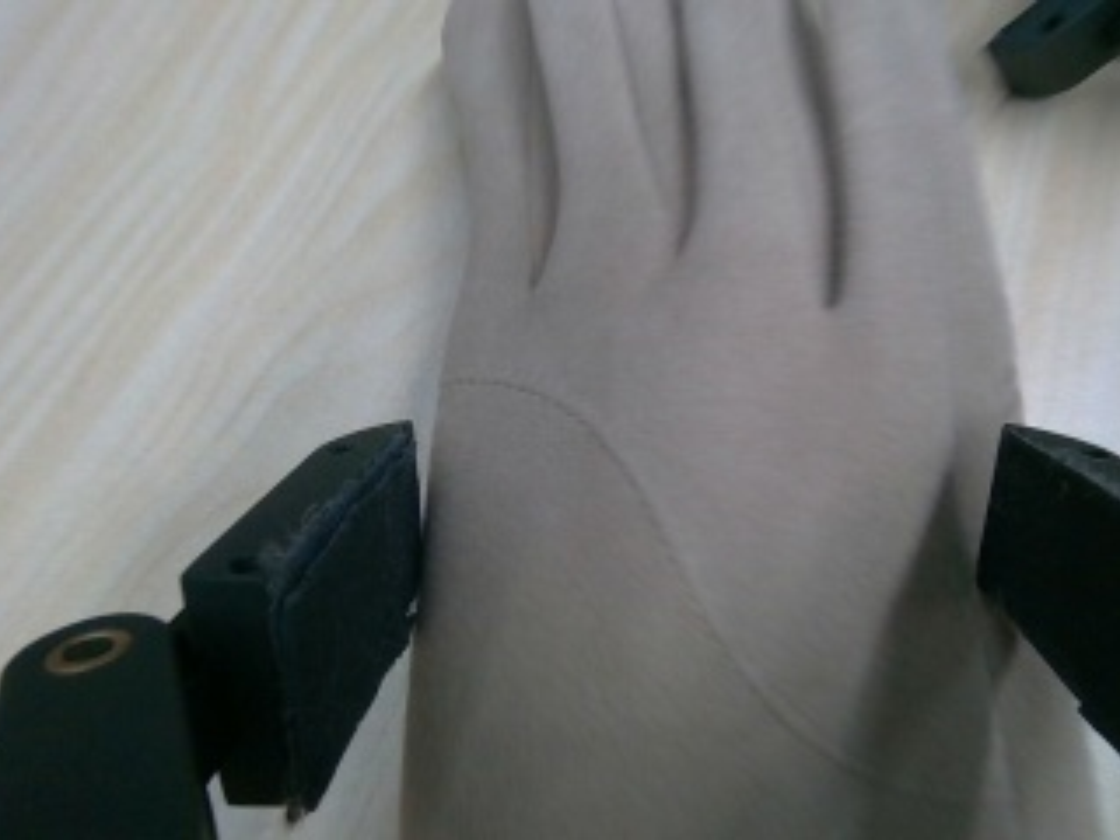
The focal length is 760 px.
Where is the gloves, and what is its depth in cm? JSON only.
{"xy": [719, 439], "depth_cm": 11.0}
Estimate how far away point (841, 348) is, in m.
0.121
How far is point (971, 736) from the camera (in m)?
0.094
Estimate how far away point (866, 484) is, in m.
0.108
